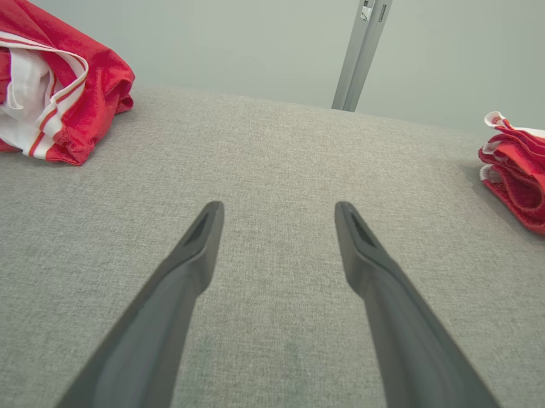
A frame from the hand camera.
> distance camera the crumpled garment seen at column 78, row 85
0.239 metres
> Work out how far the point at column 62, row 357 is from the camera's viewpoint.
0.139 metres
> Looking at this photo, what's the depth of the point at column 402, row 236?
0.223 metres
